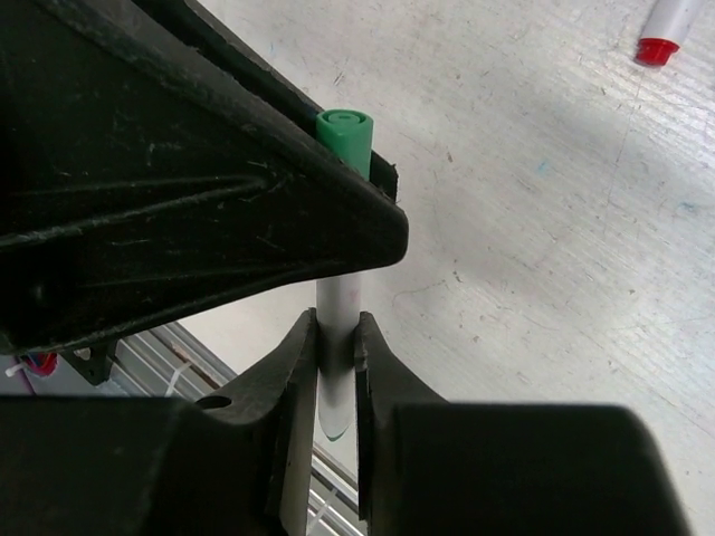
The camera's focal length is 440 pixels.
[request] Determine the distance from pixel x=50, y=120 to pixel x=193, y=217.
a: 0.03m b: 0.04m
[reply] a: 0.03m
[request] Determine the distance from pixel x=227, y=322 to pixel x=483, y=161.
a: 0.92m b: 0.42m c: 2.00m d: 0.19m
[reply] d: 0.19m
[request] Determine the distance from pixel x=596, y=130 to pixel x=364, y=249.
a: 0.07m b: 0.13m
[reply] b: 0.13m
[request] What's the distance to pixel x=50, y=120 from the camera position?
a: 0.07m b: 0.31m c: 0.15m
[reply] a: 0.07m
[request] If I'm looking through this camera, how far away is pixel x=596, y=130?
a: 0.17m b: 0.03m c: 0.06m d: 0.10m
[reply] a: 0.17m
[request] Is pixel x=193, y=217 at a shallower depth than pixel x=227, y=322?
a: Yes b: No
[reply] a: Yes
